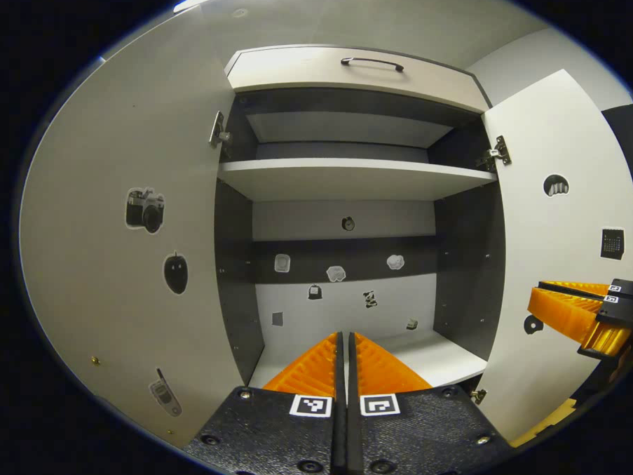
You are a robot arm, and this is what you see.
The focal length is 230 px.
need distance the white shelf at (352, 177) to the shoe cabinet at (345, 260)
275 millimeters.
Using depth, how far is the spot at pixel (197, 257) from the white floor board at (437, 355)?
537 millimeters.
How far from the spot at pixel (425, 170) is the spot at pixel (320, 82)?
239 millimeters.
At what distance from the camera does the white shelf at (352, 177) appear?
355 millimeters.
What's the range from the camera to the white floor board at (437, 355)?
406 millimeters.
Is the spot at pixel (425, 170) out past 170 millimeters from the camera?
Yes.
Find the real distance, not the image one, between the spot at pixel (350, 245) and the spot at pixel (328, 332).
271 millimeters.
